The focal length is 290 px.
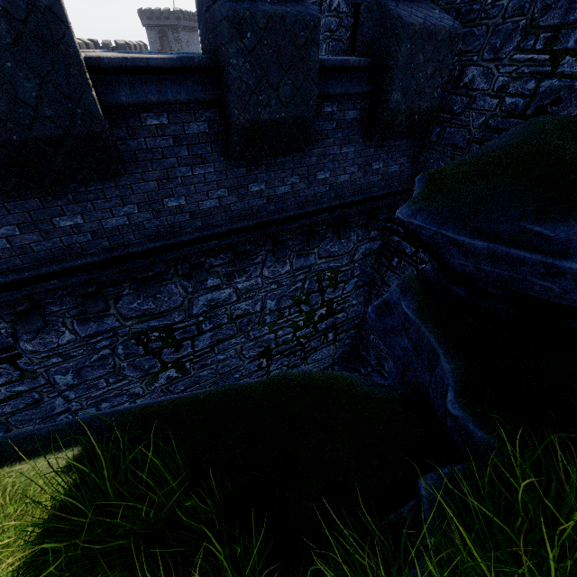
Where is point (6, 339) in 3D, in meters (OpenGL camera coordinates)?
(-5.07, -0.92, -5.19)

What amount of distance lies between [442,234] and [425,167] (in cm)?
444

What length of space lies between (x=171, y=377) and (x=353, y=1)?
11620 millimetres

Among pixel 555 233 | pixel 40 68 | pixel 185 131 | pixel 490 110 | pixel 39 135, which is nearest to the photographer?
pixel 555 233

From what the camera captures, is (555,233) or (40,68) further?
(40,68)

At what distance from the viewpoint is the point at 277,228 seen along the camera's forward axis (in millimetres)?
6270

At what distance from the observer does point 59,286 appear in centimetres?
471

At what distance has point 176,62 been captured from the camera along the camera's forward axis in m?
3.81

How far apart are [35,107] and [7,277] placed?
2.52 metres

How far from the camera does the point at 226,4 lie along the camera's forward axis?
11.1 ft

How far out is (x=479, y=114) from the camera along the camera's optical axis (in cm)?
575

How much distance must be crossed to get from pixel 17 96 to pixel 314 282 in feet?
22.7

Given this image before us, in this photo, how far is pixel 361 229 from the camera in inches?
327

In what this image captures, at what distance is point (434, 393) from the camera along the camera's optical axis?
3.01 meters

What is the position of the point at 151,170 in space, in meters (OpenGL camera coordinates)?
(-2.07, 1.78, -4.37)

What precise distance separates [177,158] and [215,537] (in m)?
4.64

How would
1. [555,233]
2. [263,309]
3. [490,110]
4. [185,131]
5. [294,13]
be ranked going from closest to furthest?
1. [555,233]
2. [294,13]
3. [185,131]
4. [490,110]
5. [263,309]

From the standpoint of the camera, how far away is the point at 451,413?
2576 mm

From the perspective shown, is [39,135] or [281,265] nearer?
[39,135]

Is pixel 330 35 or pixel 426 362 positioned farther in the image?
pixel 330 35

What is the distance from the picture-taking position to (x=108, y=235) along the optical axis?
4586mm

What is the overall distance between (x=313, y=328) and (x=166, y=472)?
7.99m

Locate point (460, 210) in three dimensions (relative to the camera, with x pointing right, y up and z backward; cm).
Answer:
(211, 96, -354)
